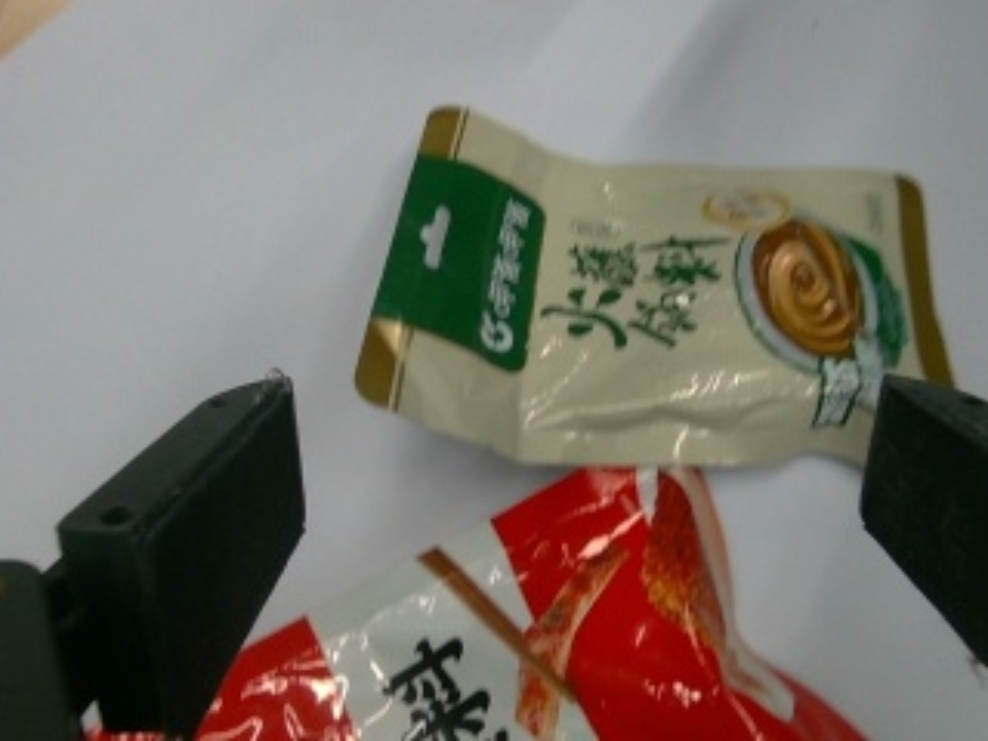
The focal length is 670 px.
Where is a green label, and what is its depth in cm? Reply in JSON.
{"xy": [458, 288], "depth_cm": 20.4}
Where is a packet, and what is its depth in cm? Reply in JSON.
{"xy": [653, 316], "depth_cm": 21.2}
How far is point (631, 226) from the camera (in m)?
0.24
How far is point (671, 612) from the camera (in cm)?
16.4
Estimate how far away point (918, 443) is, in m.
0.08
